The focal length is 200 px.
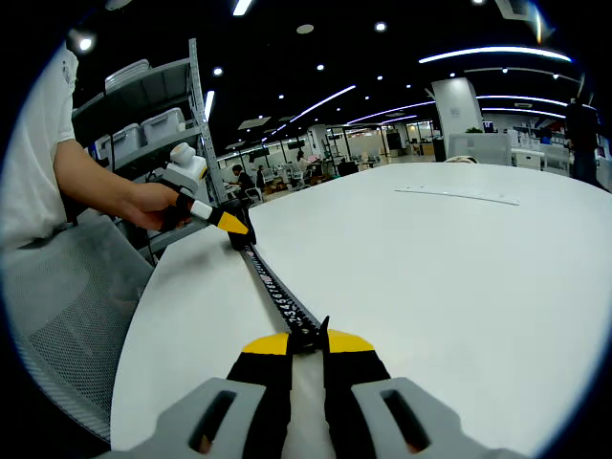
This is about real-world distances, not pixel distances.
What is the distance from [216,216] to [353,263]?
8.59 inches

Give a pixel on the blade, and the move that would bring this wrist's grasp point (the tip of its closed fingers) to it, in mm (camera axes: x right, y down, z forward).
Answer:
[273,284], offset (-38, -16, 62)

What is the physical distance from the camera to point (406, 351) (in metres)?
0.099

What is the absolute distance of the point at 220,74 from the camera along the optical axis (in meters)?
1.875

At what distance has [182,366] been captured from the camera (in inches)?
4.63

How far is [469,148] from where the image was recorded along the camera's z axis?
78.7cm

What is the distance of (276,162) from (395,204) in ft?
18.537

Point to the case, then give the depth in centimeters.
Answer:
[235, 236], 32.7 centimeters

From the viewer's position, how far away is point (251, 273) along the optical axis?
247mm

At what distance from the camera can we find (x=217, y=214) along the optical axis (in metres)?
0.295

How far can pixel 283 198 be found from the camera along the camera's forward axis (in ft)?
2.377

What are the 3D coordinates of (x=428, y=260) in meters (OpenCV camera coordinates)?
(0.119, 0.024, 0.175)

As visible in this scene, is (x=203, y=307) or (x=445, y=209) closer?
(x=203, y=307)

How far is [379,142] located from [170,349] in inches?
234.76

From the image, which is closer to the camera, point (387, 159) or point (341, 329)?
point (341, 329)

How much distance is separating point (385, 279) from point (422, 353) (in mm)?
84

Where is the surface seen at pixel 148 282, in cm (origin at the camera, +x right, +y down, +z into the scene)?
(-32.2, 9.3, 30.6)

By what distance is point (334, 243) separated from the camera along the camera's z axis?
0.270 meters

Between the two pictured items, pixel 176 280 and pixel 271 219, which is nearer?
pixel 176 280
